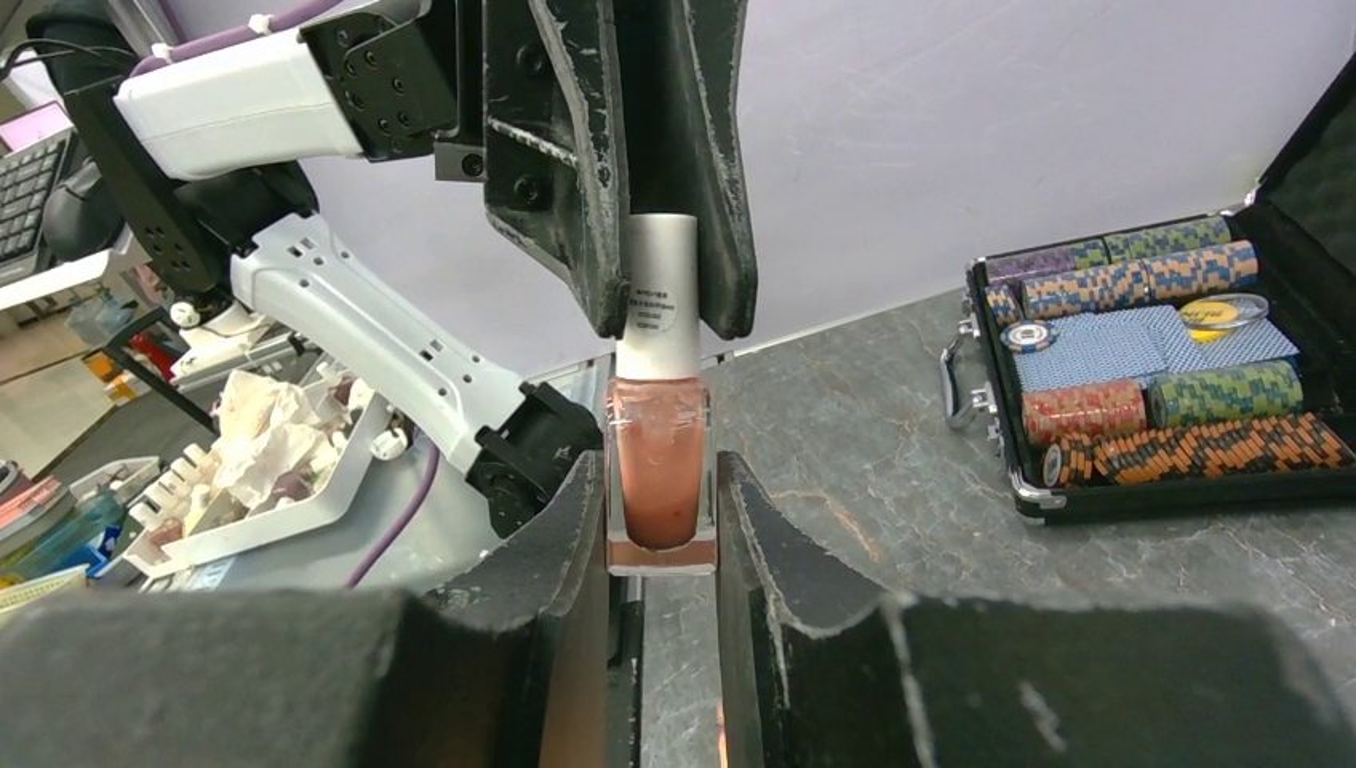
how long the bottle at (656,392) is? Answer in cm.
approximately 6.0 centimetres
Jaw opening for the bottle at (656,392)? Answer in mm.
approximately 16 millimetres
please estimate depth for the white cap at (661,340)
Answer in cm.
approximately 12.5 centimetres
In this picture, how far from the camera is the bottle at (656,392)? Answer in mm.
approximately 122 millimetres
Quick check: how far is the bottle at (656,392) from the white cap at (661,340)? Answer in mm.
approximately 10 millimetres
